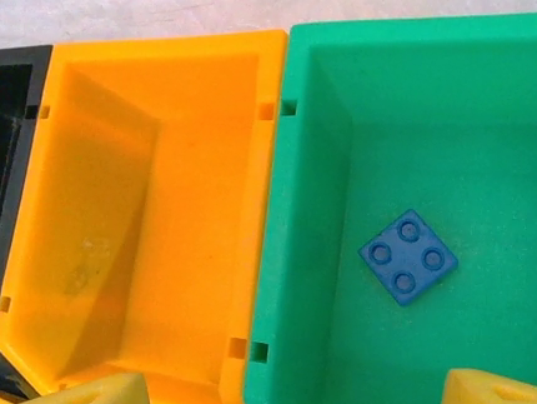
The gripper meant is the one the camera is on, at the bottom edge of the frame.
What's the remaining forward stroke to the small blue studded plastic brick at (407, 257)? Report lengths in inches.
4.6 in
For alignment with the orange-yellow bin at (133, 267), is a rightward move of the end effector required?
no
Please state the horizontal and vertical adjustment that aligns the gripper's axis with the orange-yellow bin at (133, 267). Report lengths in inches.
left 3.6 in and down 3.2 in
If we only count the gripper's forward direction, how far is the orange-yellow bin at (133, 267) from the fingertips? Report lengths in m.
0.171 m
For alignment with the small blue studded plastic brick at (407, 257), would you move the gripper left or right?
right
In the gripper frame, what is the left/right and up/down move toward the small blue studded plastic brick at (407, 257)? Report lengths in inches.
right 2.0 in and down 1.6 in
